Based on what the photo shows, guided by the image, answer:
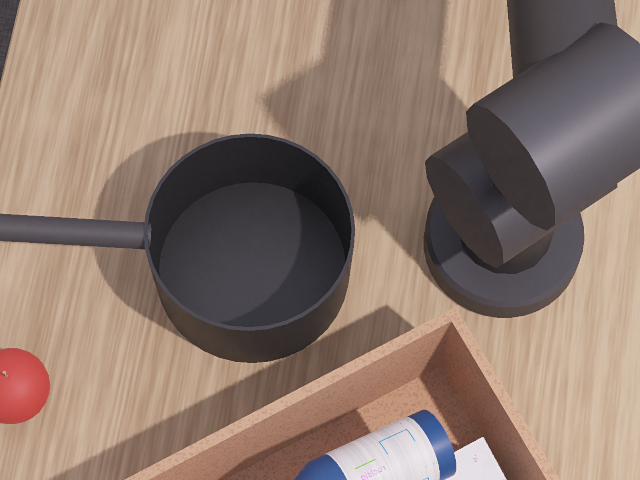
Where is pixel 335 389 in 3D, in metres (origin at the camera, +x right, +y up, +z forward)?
(0.012, -0.116, 1.436)

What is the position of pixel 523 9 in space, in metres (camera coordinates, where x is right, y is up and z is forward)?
(0.145, 0.164, 1.320)

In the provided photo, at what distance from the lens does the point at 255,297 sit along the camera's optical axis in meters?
1.562

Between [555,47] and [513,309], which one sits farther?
[513,309]

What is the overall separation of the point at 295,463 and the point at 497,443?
0.166 metres

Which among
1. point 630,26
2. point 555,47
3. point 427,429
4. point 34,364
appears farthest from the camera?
point 630,26

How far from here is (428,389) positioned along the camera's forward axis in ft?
5.039

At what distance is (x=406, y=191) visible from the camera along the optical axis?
1.602m

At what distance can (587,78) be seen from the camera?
1.245 meters

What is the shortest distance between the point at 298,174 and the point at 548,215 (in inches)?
13.66

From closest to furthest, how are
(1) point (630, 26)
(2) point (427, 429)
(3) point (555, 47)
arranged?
(3) point (555, 47)
(2) point (427, 429)
(1) point (630, 26)

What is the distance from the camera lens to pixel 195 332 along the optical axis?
4.944 feet

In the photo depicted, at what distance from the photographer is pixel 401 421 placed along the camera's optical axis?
1.395 metres

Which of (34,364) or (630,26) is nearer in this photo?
(34,364)

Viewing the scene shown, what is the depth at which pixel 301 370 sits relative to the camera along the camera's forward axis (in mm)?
1544

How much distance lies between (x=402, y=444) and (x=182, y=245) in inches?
12.16

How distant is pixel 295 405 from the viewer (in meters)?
1.417

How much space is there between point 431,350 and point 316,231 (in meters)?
0.167

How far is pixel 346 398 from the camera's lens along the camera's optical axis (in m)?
1.478

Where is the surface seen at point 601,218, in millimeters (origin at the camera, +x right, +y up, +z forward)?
(243, 19, 1594)

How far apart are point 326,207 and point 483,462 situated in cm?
27.3

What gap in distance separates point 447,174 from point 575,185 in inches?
7.20
